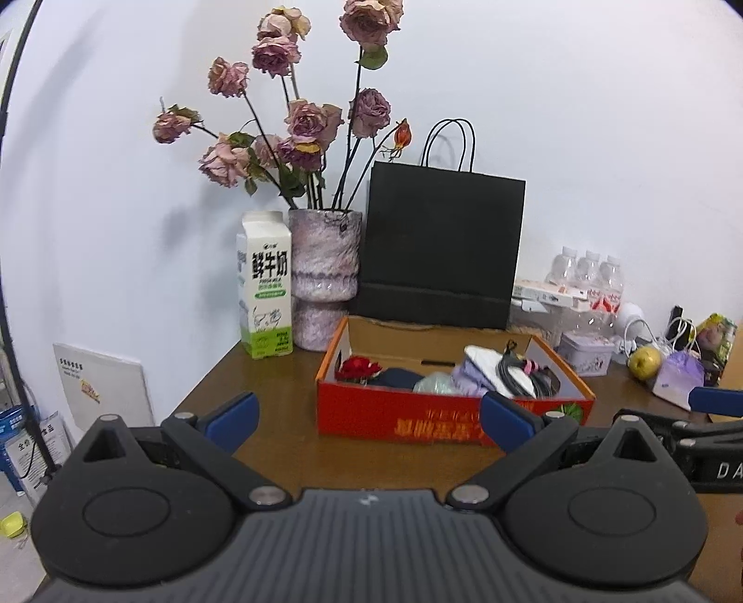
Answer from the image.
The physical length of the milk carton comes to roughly 23.5cm.
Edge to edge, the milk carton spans 8.3cm.
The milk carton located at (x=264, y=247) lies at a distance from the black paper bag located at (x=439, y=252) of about 27.5cm.
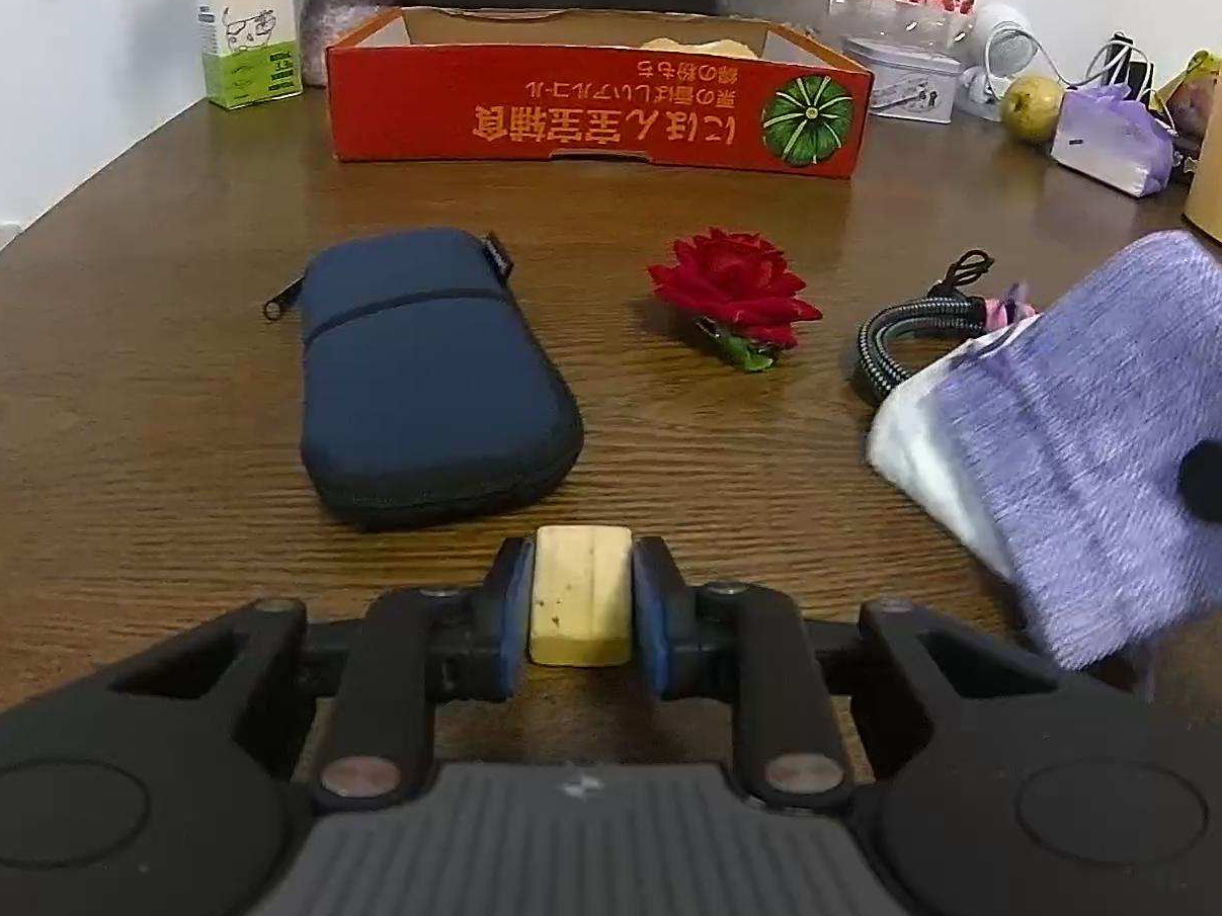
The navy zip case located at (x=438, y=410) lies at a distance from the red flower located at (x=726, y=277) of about 11.6cm.
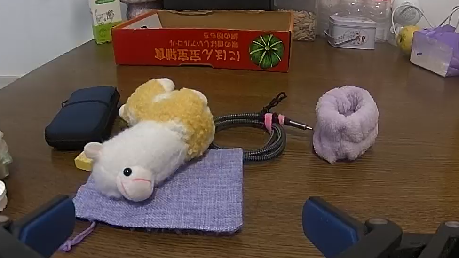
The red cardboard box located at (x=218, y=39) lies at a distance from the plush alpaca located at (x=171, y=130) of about 33.5cm.
